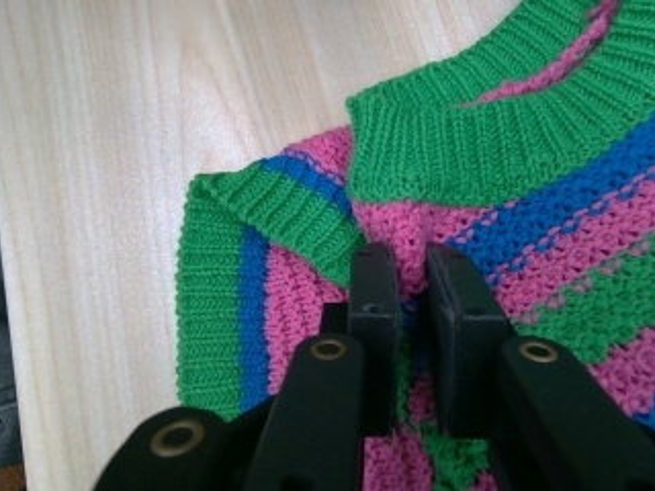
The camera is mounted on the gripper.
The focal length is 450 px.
The camera is separated from the green collar located at 461,144 by 9.6 cm.
From where the picture was taken, the point at 44,238 is about 13.8 cm away.
distance from the point at 639,84 to the green collar located at 461,144 is roughly 3.8 cm
